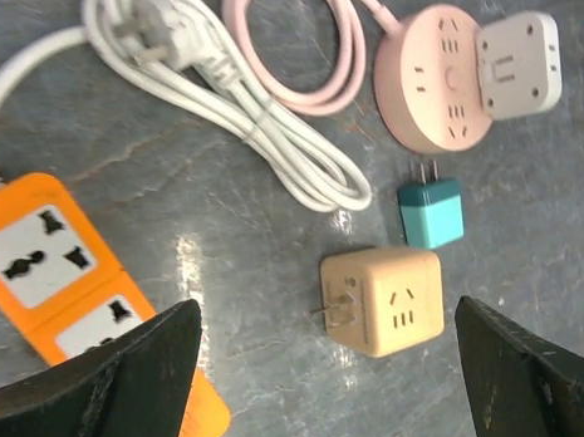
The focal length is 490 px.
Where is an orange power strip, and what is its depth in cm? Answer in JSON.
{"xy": [25, 240], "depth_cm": 20.5}
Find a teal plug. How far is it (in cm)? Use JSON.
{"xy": [430, 204], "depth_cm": 34.3}
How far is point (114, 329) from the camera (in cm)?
22.7
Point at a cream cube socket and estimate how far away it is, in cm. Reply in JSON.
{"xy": [382, 294], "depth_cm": 28.3}
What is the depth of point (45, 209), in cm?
20.8
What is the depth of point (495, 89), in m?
0.347
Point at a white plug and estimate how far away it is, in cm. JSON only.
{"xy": [516, 47], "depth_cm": 32.4}
